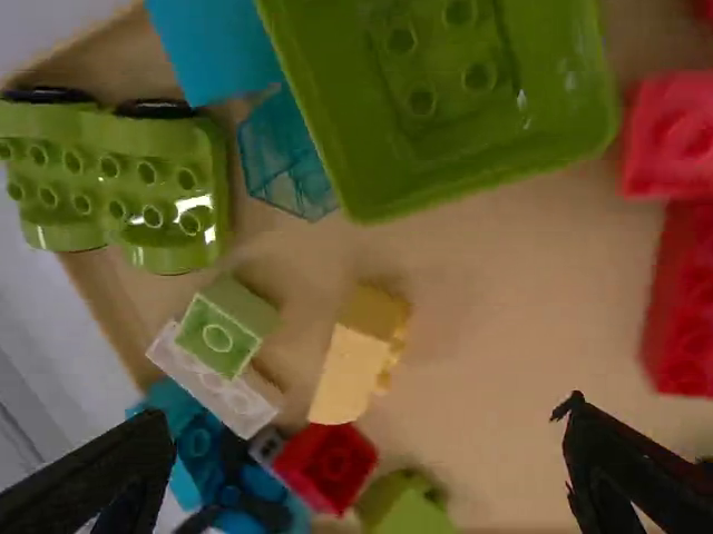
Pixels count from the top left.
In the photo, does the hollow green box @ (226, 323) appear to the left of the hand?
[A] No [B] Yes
B
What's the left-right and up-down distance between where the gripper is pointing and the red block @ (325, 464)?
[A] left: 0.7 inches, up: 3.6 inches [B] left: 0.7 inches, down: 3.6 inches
B
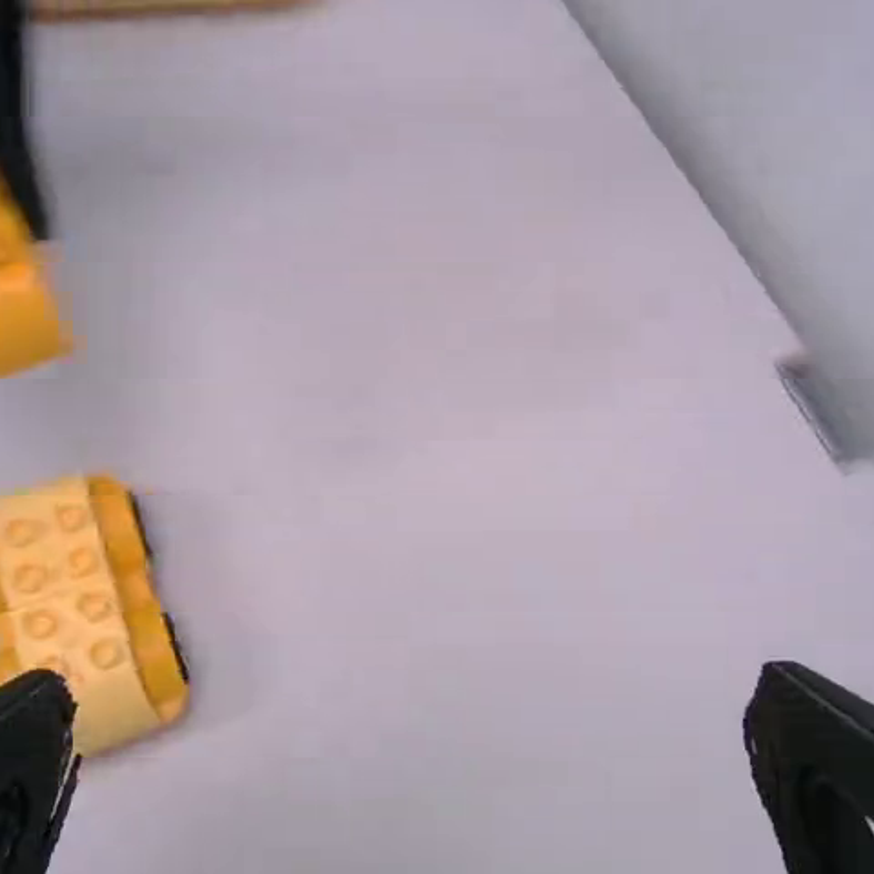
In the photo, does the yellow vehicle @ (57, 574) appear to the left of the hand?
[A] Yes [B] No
A
